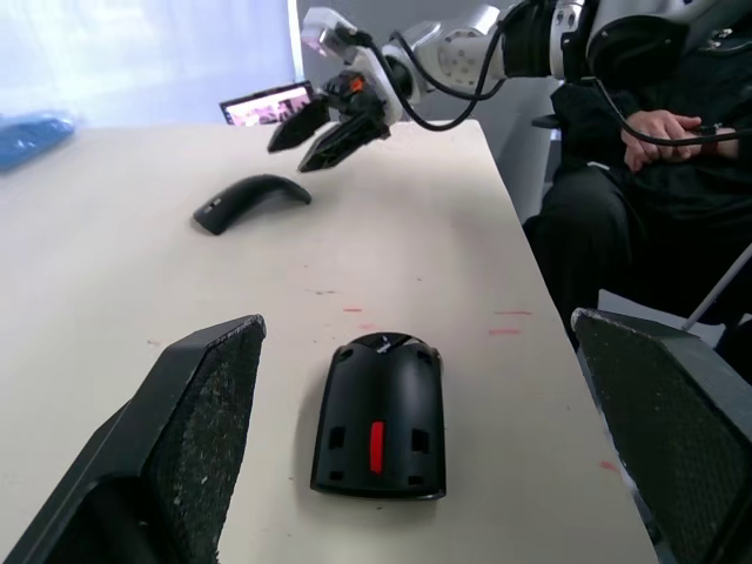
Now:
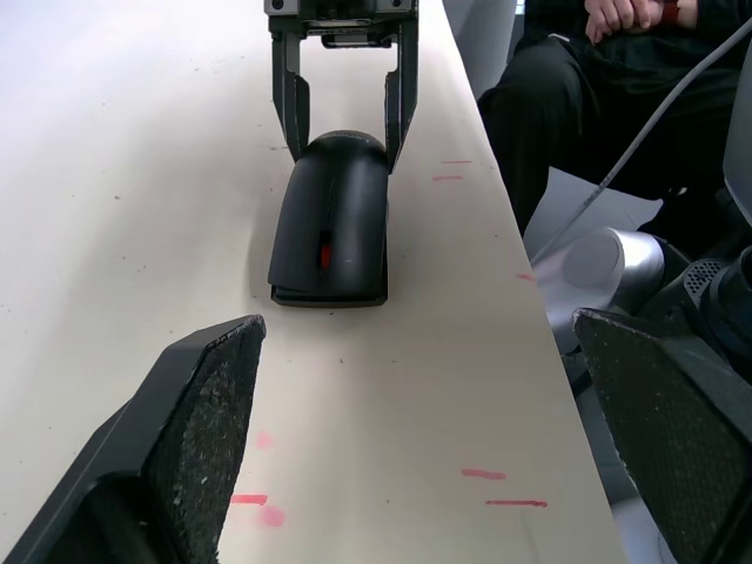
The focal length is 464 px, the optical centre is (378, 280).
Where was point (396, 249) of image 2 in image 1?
[452, 419]
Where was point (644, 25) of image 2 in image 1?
[684, 155]
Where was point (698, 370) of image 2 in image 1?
on the gripper
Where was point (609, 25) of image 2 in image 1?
[648, 155]
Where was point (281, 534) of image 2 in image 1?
out of view
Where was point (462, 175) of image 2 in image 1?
[521, 328]
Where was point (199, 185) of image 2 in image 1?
hidden
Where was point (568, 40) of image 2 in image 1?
[607, 168]
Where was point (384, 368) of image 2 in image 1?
out of view
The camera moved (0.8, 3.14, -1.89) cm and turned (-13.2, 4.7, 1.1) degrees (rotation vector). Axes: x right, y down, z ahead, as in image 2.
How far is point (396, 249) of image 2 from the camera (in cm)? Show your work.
Match in image 1: (452, 419)
Lens distortion: small
With the camera's turn undone = (452, 419) rotated by (13.2, -4.7, -1.1) degrees = (413, 306)
Parallax in y = 306 − 249 = 57 px
Pixels from centre = 306 − 280 = 26 px
Depth = (focal length × move down − pixels from centre × move ahead) / parallax = (464 × 3.14 − 26 × (-1.89)) / 57 = (1456.96 − (-49.14)) / 57 = 1506.1 / 57 = 26.4 cm
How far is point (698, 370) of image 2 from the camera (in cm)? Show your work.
Match in image 1: it moves with the camera, so can't triangulate
Depth by eye ≈ 6.7 cm
